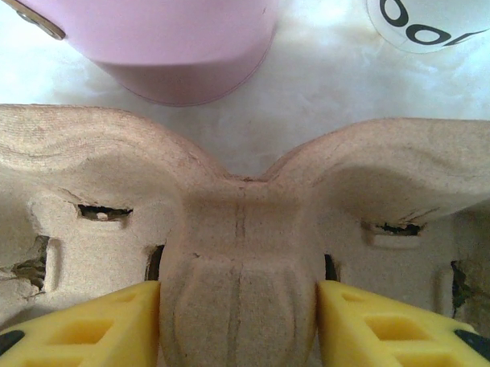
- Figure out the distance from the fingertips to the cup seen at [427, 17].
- 0.144m
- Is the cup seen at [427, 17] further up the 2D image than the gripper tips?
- yes
